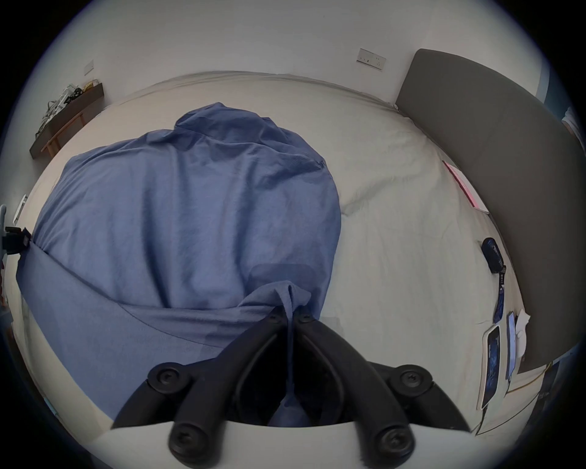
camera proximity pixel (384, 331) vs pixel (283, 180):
Pixel (384, 331).
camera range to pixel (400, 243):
18.0 centimetres.
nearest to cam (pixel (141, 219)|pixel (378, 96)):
Pixel (141, 219).
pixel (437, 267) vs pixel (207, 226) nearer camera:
Pixel (207, 226).
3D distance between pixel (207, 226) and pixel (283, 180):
9.4 centimetres.
